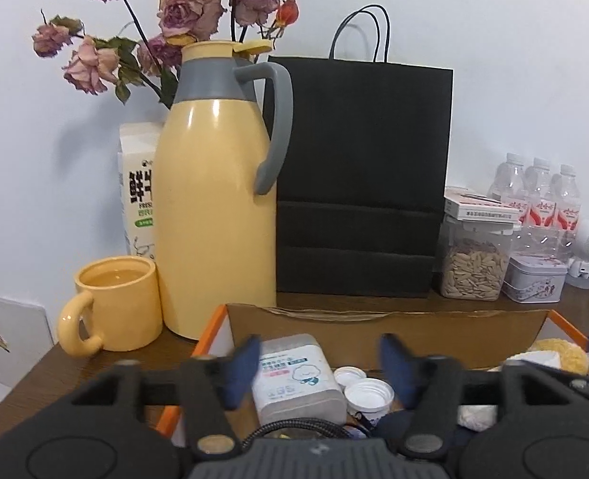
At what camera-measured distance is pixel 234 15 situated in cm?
35.5

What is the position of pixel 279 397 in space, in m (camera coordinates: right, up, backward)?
(-0.012, -0.109, -0.229)

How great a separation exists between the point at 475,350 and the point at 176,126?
1.200ft

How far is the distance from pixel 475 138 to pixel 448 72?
18.0 cm

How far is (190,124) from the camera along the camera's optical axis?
322 mm

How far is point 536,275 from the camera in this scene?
45.0cm

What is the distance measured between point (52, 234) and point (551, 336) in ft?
2.842

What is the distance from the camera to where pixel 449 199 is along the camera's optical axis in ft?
1.448

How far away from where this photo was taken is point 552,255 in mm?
513

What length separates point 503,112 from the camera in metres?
0.515

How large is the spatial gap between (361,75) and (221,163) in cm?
23.8

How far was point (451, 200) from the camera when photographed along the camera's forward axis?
436mm

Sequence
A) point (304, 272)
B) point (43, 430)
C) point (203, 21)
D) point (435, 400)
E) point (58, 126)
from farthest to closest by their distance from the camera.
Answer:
1. point (58, 126)
2. point (304, 272)
3. point (203, 21)
4. point (435, 400)
5. point (43, 430)

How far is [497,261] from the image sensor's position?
453 millimetres

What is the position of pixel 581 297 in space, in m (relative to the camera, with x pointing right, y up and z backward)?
(0.509, -0.099, -0.474)

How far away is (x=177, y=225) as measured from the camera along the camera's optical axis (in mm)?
340

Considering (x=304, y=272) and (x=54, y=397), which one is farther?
(x=304, y=272)

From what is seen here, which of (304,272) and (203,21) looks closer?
(203,21)

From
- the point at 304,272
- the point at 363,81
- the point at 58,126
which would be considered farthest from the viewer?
the point at 58,126

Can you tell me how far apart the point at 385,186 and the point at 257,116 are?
202mm

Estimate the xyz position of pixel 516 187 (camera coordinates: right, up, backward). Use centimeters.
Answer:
(38.0, 9.3, -52.4)

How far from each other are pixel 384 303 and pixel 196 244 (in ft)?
0.899
